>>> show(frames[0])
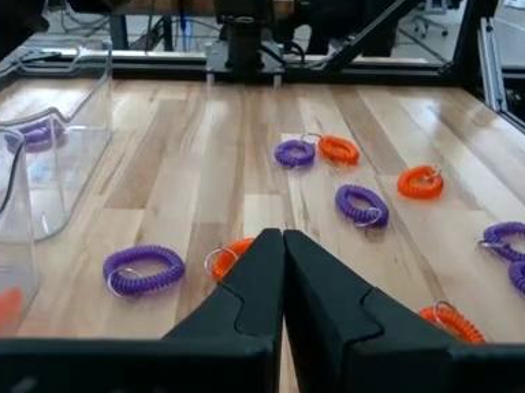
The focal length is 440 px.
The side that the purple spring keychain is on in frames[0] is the right.
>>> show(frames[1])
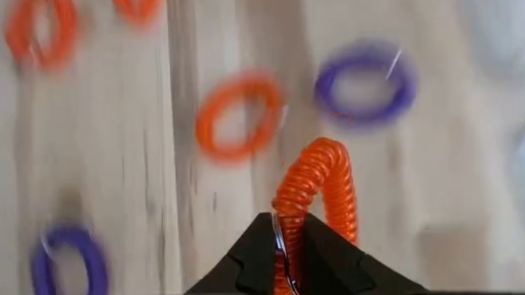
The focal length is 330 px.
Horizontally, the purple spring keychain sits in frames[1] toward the right.
